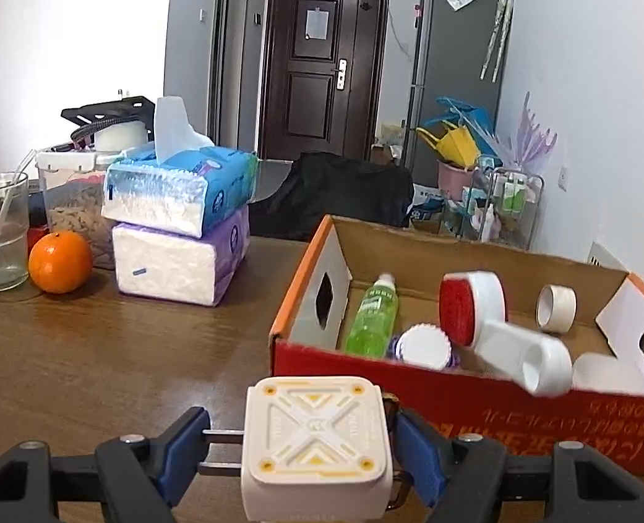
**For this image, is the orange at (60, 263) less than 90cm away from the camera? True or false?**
true

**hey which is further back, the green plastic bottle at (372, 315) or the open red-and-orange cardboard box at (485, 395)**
green plastic bottle

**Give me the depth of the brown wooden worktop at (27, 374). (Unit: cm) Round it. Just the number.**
28

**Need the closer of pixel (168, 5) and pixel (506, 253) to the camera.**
pixel (506, 253)

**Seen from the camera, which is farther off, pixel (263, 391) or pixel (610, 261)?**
pixel (610, 261)

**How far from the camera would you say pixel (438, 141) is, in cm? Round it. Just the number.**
265

